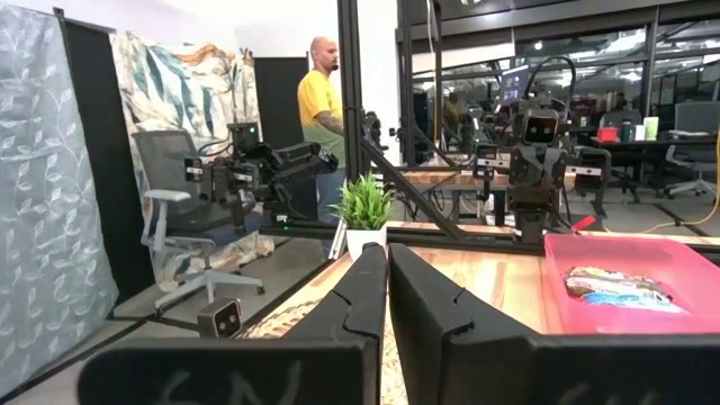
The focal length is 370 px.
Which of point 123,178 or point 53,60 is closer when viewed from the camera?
point 53,60

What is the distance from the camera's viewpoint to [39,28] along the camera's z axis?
178.8 centimetres

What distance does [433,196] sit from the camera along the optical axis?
6.252 ft

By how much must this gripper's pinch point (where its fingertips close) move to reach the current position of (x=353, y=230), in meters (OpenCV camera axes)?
(-0.017, 0.039, 0.585)

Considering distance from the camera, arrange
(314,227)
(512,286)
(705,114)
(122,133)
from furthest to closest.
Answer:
(705,114) > (122,133) > (314,227) > (512,286)

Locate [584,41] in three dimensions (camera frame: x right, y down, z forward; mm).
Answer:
(2652, -1850, 4227)

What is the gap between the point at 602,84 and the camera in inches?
163.97

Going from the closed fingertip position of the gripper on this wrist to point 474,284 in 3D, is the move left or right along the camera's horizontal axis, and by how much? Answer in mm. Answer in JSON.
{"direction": "right", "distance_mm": 180}

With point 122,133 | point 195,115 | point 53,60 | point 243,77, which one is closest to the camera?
point 53,60

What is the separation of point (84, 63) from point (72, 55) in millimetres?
73

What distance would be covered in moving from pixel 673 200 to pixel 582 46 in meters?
2.055

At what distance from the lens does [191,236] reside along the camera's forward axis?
2038 mm

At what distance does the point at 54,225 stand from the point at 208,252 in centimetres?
75.2

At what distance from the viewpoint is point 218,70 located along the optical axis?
9.375 ft

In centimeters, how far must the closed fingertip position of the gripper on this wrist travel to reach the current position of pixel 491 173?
54.6

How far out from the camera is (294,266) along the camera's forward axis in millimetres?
2911

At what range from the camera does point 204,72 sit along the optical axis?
2748 mm

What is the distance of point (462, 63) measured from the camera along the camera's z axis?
5.005m

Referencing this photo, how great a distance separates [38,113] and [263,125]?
5.527 feet

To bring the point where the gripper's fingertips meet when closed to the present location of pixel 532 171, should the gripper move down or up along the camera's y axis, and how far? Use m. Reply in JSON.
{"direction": "up", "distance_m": 0.063}

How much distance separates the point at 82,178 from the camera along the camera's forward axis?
1984mm

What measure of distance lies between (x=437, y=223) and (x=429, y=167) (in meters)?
1.200

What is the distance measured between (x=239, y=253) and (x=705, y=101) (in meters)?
4.863

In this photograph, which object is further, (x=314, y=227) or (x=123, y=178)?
(x=123, y=178)

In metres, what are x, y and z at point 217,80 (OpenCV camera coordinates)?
(-1.091, -0.931, 2.848)

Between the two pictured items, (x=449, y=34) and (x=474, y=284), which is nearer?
(x=474, y=284)

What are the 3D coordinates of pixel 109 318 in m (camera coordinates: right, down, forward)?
(-1.492, 0.720, 2.184)
